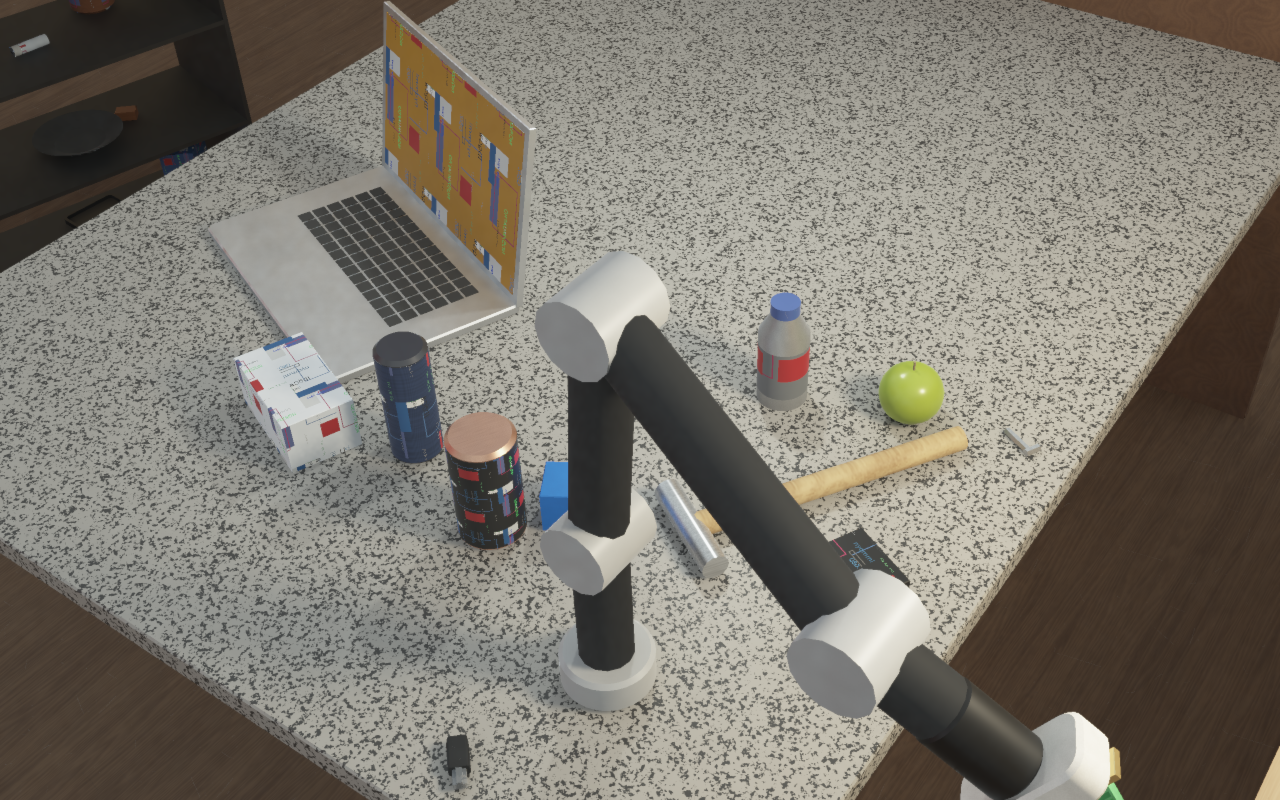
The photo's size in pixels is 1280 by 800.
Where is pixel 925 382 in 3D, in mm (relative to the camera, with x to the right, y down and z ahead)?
(283, -17, 1457)

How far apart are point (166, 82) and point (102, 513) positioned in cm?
168.3

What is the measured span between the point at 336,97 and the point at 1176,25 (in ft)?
3.88

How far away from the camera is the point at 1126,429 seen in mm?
2372

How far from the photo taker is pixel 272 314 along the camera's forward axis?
1.65 m

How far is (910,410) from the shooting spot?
4.785 feet

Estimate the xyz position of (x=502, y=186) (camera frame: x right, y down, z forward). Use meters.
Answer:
(-0.150, -0.232, 1.599)

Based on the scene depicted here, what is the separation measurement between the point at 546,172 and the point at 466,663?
0.78 metres

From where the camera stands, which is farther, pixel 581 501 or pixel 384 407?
pixel 384 407

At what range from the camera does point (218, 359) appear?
5.272ft

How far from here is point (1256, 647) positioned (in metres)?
2.04

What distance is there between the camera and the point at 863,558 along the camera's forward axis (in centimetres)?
130.5

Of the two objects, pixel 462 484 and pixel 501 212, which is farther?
pixel 501 212

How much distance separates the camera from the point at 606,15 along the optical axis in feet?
7.17

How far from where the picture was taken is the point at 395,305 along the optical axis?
1.65 m

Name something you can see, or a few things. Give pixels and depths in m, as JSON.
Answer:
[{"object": "laptop", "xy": [401, 219], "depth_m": 1.776}, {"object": "hex key", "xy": [1021, 443], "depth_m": 1.458}]

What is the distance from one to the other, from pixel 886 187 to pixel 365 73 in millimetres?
765

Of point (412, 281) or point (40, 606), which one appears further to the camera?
point (40, 606)
